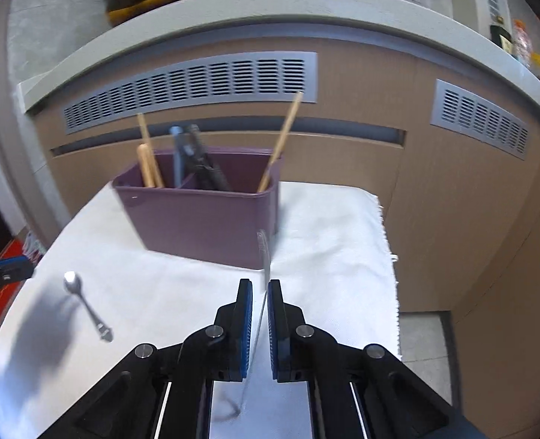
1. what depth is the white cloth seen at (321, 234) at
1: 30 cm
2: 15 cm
1
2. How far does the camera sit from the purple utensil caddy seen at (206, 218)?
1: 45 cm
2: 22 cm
2
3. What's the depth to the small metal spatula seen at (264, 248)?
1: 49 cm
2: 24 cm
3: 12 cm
2
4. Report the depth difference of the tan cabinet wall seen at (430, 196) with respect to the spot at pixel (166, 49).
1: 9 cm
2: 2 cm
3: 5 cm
1
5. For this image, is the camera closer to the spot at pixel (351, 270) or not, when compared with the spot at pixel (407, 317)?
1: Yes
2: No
1
